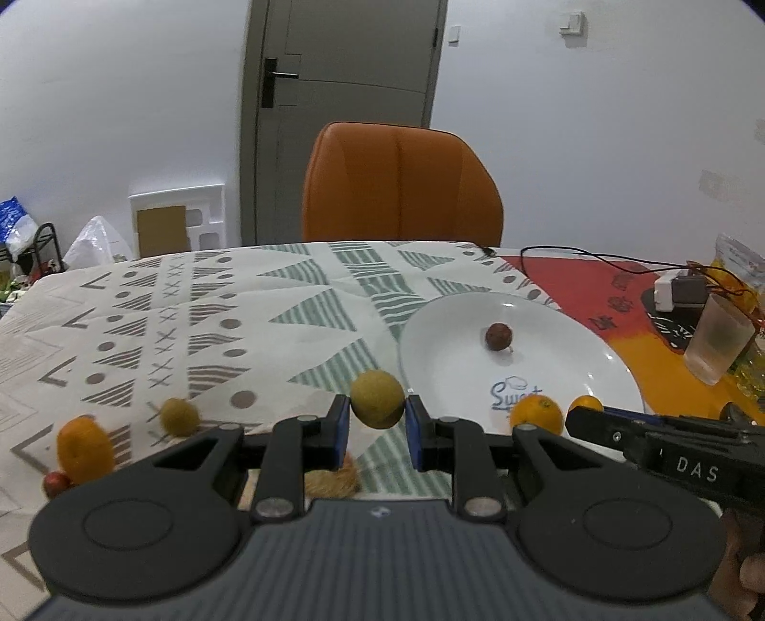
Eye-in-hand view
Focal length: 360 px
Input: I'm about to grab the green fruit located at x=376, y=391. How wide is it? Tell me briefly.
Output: I'd estimate 2.1 cm.
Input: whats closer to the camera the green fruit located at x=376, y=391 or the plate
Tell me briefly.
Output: The closer one is the green fruit.
